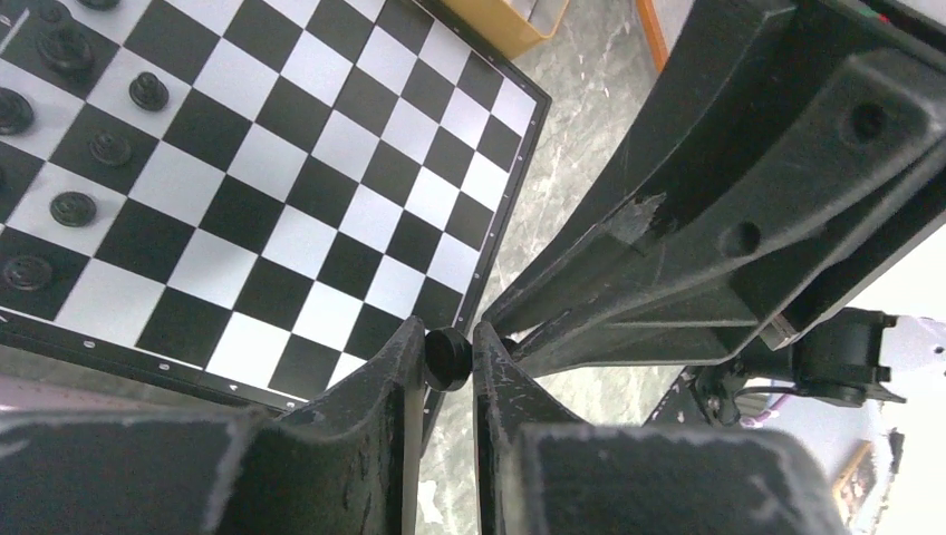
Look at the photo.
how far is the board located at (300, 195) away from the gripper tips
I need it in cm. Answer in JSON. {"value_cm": 16.0}
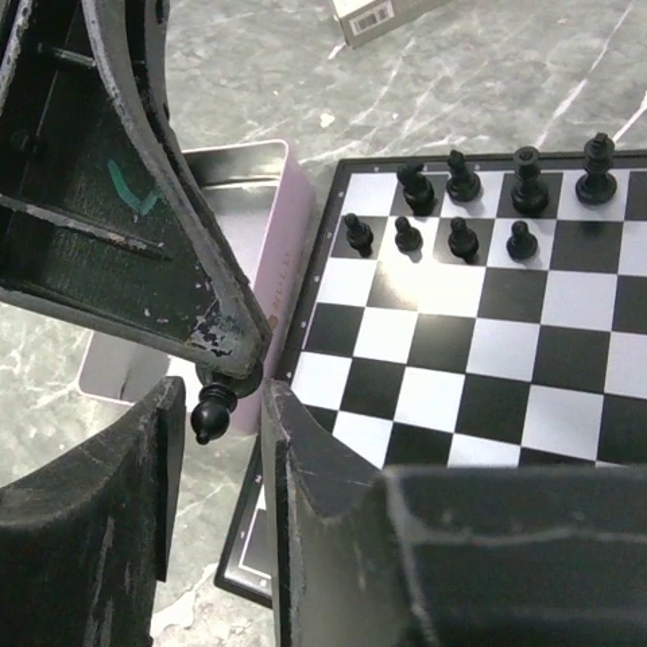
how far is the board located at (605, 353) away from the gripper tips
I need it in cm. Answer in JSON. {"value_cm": 22.4}
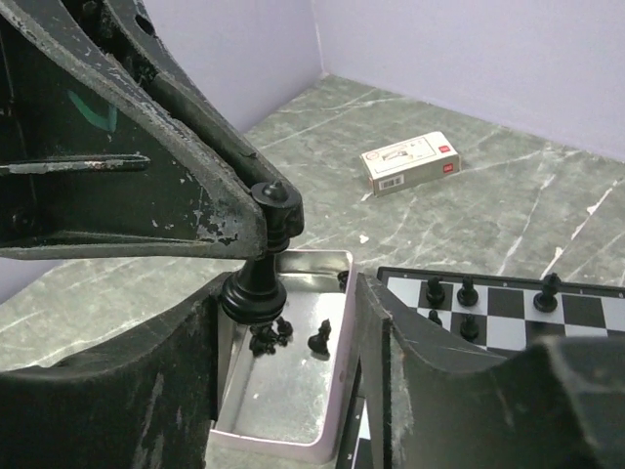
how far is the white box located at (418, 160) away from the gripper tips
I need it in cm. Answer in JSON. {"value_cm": 41.6}
